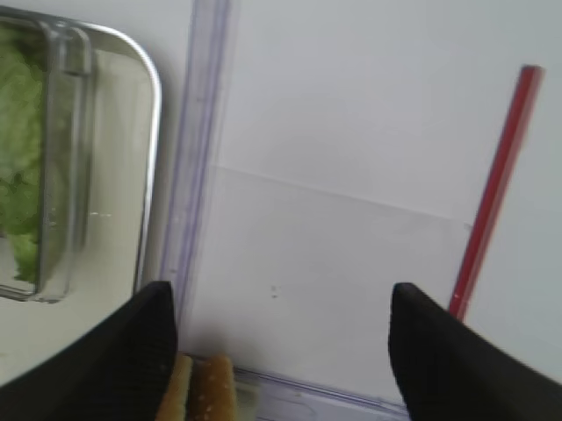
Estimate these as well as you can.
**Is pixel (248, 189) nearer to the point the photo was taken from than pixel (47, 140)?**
No

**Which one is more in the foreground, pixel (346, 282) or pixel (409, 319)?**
Pixel (409, 319)

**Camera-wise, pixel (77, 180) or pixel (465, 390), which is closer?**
Pixel (465, 390)

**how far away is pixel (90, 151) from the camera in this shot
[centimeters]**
Roughly 24.5 cm

